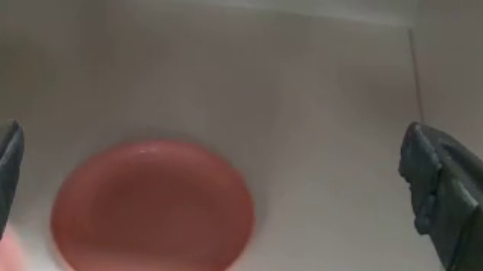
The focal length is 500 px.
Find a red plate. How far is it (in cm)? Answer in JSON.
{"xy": [151, 218], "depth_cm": 39.9}
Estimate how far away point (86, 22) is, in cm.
58.6
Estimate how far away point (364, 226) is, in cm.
39.2
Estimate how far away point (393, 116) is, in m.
0.471
